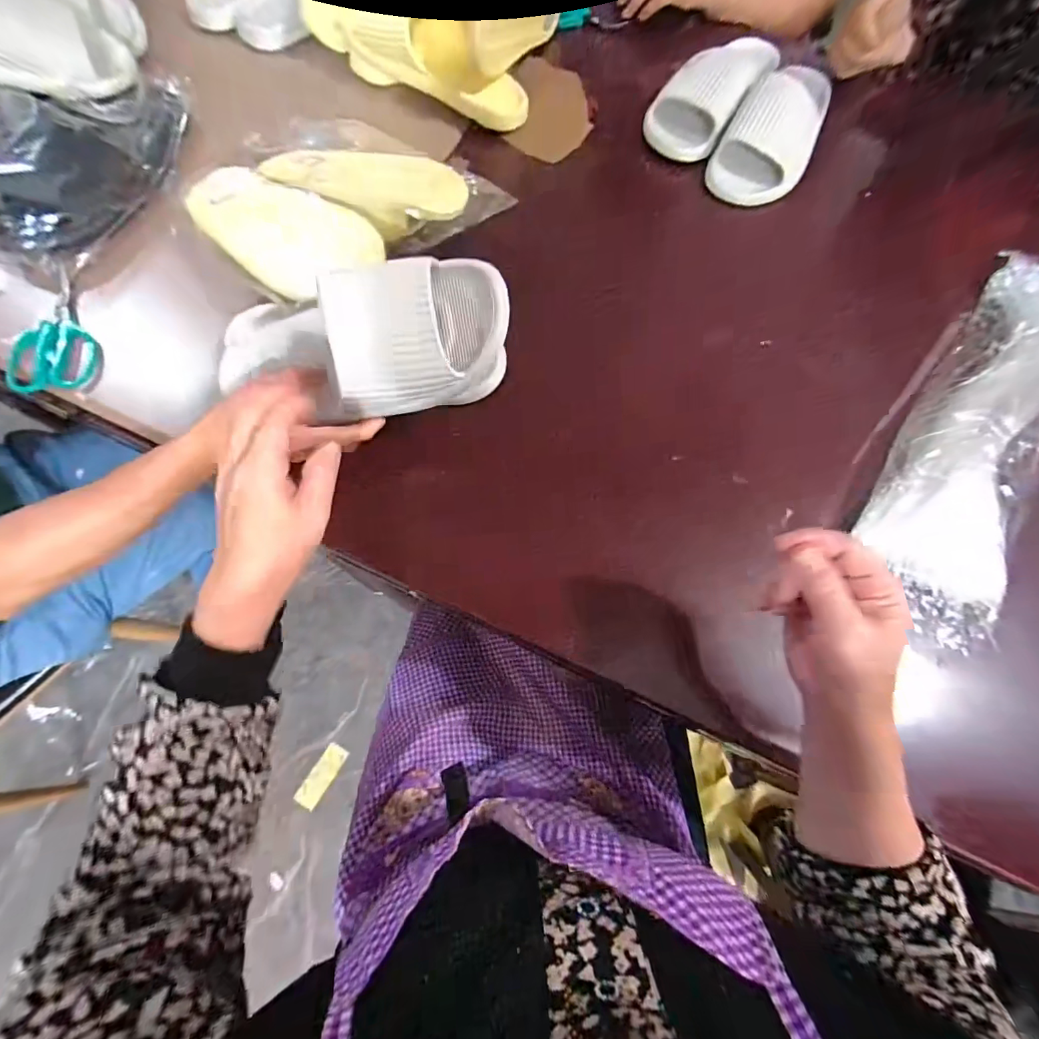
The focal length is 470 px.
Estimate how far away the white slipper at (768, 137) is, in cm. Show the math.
Edge pixels: (812, 67), (734, 206)
Physical size across the view ≈ 20.5 cm
Size in the image = √((812 - 734)² + (206 - 67)²) = 159 px
Distance from the camera = focal length × physical size / size in the image = 470 × 20.5 / 159 = 60.6 cm
